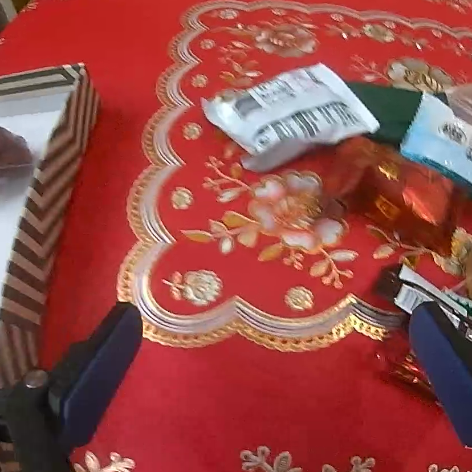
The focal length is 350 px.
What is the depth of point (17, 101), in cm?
18.4
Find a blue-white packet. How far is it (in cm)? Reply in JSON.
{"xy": [443, 142], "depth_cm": 17.3}
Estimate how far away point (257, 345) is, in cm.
14.2
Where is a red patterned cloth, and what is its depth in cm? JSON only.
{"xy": [256, 427], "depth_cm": 12.5}
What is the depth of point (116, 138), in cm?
19.3
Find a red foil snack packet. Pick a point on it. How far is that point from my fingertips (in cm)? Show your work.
Where the fingertips would meet: pixel (273, 298), depth: about 13.1 cm
Red foil snack packet: pixel (405, 196), depth: about 15.3 cm
Forward = object depth - fingertip depth = 15.3 - 13.1 = 2.2 cm
Right of the fingertips: about 6.0 cm
Down from the fingertips: about -4.0 cm
Total distance = sqrt(forward^2 + right^2 + down^2) = sqrt(2.2^2 + 6.0^2 + (-4.0)^2) = 7.5 cm
